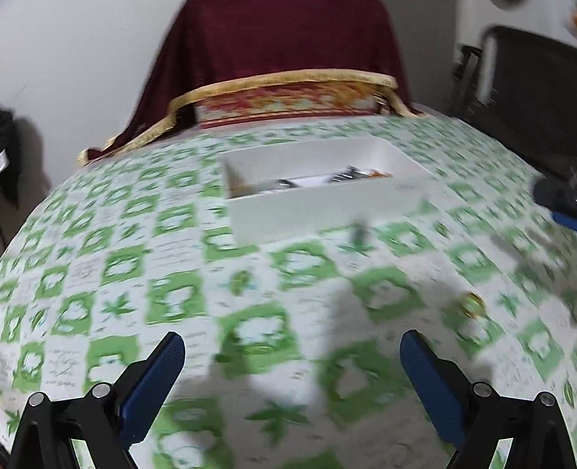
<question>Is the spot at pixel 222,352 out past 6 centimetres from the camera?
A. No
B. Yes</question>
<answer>B.</answer>
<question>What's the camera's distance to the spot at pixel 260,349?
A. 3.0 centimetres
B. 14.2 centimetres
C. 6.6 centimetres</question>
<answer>B.</answer>
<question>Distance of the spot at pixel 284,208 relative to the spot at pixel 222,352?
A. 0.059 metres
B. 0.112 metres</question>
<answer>B.</answer>
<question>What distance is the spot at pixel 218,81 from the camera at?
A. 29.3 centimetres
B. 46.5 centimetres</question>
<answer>B.</answer>
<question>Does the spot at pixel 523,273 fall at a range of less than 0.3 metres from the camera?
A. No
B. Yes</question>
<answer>B.</answer>
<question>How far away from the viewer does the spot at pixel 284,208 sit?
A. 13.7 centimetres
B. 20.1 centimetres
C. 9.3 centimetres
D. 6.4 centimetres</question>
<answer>B.</answer>
